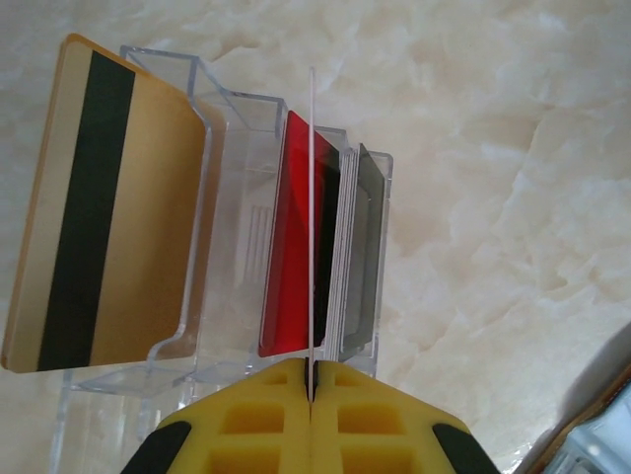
Quick one: depth of the spot at pixel (23, 61), in cm?
21.9
What's the range from the camera to the spot at pixel (274, 258), in cm?
13.6
Range to the spot at pixel (244, 182), in cm?
21.1
How much deeper does the spot at pixel (340, 281) sit in the image than the spot at pixel (167, 193), in cm?
2.4
Depth reading at the spot at pixel (626, 375), in cm?
19.1
What is the distance between the camera and the spot at pixel (578, 379), in cm?
19.8
